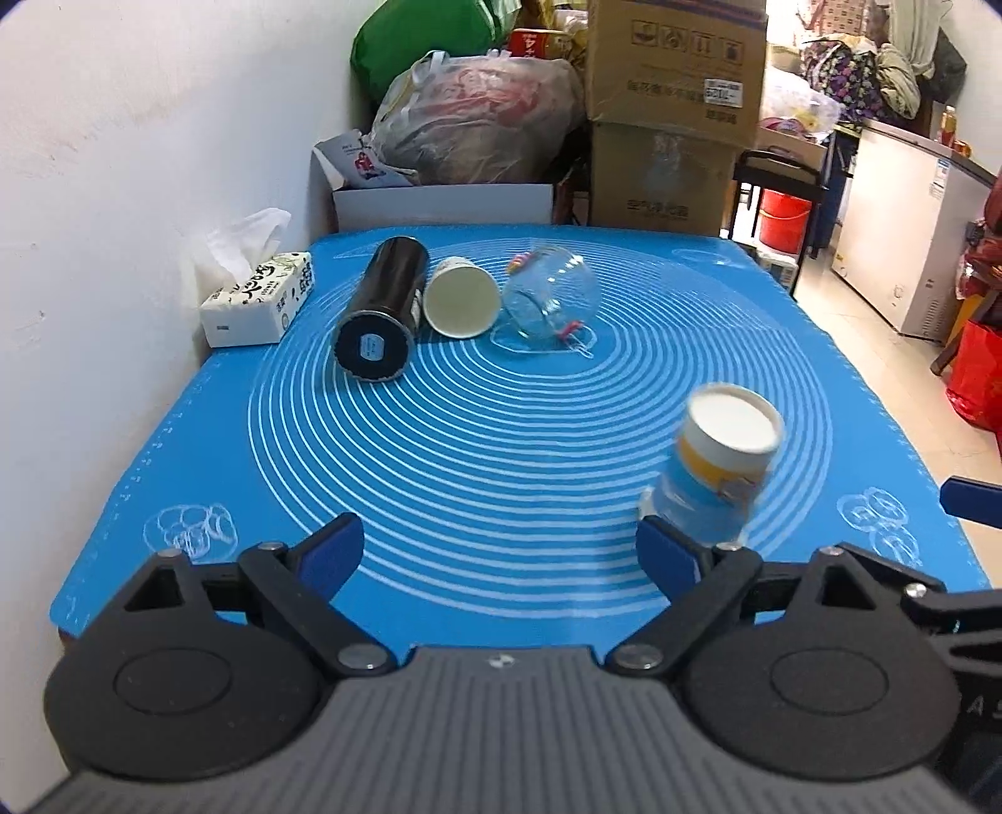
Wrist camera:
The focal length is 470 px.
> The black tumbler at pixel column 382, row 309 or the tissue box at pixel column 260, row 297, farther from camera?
the tissue box
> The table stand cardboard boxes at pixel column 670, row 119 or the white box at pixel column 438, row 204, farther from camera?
the white box
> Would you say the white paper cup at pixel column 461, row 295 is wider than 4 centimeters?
yes
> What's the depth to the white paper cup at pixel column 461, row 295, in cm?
41.0 centimeters
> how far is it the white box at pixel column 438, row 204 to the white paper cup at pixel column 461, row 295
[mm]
360 millimeters
